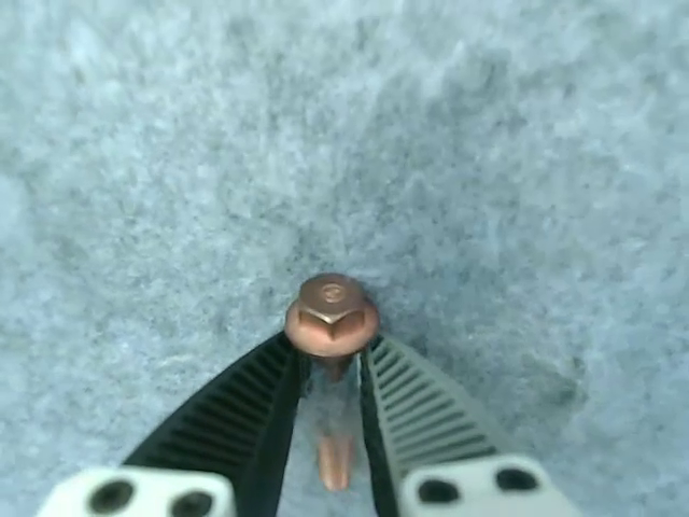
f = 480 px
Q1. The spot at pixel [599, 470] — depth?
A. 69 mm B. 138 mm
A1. B

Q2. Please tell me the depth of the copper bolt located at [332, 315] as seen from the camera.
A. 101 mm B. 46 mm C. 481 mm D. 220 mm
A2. A

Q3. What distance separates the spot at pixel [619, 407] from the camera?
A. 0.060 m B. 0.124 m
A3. B

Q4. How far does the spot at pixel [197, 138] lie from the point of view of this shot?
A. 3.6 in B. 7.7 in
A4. A

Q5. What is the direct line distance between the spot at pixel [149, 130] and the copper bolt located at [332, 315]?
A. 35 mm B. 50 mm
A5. B

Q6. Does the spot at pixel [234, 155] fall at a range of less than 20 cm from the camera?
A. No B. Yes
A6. B

